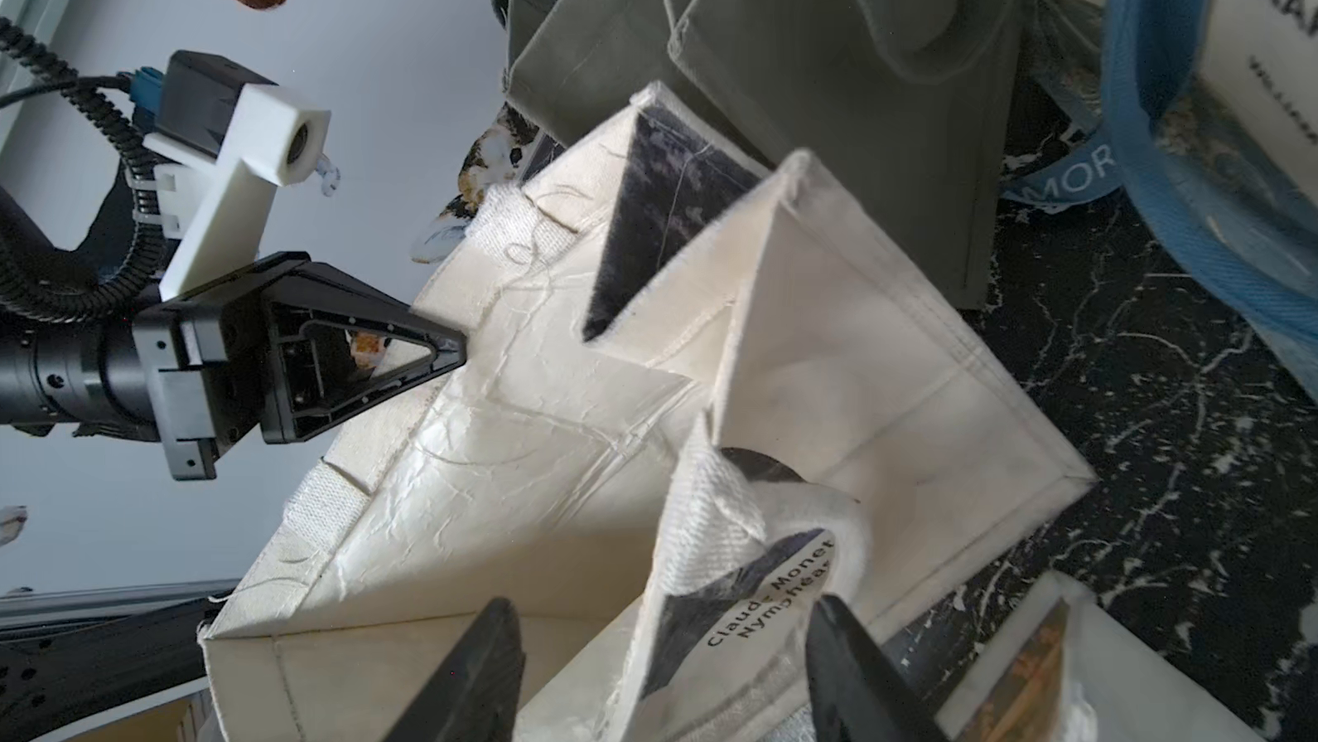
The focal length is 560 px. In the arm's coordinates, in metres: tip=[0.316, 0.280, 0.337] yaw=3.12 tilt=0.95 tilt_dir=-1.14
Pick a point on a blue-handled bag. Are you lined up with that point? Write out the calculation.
Blue-handled bag: pixel (1314, 18)
Spot straight below the gripper: (936, 557)
Error right in the image ≈ 0.158 m
Error up in the image ≈ 0.157 m
Image right, in the arm's axes = (cos(yaw), sin(yaw)) = (cos(3.12), sin(3.12)) = (-1.000, 0.022)
Image up, in the arm's axes = (-sin(yaw), cos(yaw)) = (-0.022, -1.000)
Move = error right · image right + error up · image up = 0.158 · (-1.000, 0.022) + 0.157 · (-0.022, -1.000) = (-0.161, -0.154) m
New position = tip + move = (0.316, 0.280) + (-0.161, -0.154) = (0.155, 0.126) m
Length of the move = √((-0.161)² + (-0.154)²) = 0.223 m
Lined up (within 0.02 m)? 0.223 ≥ 0.02, so no
